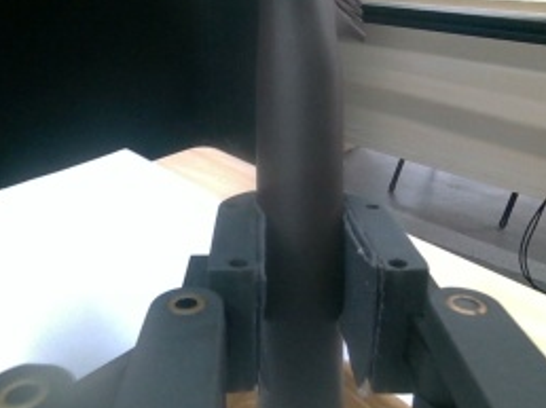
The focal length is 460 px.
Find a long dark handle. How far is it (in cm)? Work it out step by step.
Location: (297, 163)
Endpoints: (261, 205), (341, 204)
Apparent span = √((341 - 261)² + (205 - 204)²) = 80 px
Actual span ≈ 1.6 cm
Distance from the camera = focal length × actual span / apparent span = 460 × 1.6 / 80 = 9.2 cm
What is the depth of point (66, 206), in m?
0.388
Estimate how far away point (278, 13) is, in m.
0.090
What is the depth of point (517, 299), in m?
0.309
